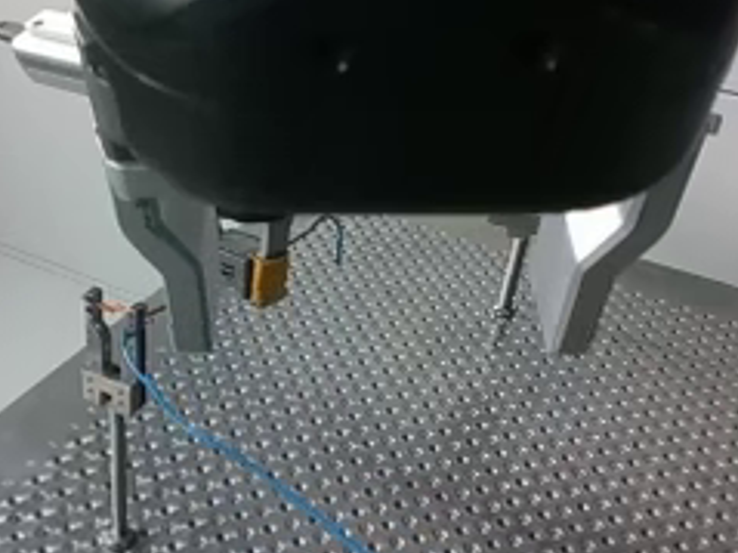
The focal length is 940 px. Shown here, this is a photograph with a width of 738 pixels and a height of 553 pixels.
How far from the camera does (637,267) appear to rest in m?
0.875

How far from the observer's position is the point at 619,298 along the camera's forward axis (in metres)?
0.827

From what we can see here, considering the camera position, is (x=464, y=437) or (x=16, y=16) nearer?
(x=464, y=437)

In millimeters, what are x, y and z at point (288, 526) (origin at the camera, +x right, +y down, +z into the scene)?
(-48, 150, 563)

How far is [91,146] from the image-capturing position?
170.5 centimetres

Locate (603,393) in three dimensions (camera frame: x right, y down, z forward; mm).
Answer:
(173, 87, 709)

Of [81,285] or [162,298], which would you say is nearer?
[162,298]

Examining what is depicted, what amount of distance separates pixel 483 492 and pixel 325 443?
0.350 ft

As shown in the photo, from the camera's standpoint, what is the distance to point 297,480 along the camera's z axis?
595 millimetres

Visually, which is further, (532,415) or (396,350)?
(396,350)

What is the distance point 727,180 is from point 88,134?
108.3 cm

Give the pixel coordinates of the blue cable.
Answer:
[294,498]

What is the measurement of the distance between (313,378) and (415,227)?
0.255 m

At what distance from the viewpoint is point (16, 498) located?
0.551 metres

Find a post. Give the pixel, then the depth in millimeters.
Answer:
(106, 384), 466 millimeters

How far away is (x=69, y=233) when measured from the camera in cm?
183.4

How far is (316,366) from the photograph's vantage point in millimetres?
694

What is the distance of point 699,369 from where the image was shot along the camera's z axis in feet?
2.466

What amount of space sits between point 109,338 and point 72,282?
150.2cm
